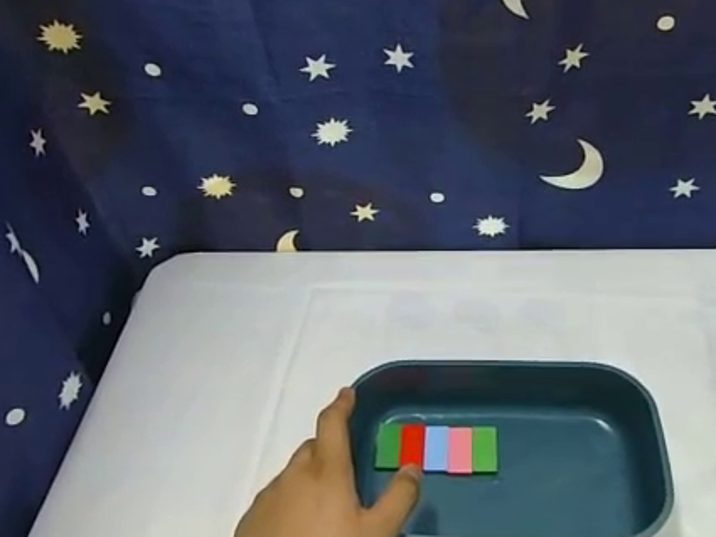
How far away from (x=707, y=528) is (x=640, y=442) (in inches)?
3.17

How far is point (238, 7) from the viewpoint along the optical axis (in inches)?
24.76

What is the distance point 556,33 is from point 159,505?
528mm

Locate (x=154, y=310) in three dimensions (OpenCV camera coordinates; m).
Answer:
(-0.203, 0.045, 0.835)

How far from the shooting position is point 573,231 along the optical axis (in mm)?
806

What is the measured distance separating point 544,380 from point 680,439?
0.405 feet

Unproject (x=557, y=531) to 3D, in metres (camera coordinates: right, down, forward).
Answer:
(0.148, 0.214, 0.590)

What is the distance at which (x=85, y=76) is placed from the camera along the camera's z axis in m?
0.721

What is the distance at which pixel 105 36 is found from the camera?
67.4cm

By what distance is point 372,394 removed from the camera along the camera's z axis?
26.43 inches

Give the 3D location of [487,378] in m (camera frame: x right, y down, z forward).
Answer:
(0.107, 0.100, 0.654)

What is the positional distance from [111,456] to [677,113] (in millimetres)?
590

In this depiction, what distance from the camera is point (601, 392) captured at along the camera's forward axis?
0.635 m

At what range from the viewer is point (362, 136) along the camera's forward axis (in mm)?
732

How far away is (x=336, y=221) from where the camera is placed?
2.715 feet

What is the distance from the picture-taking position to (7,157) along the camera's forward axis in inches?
26.41
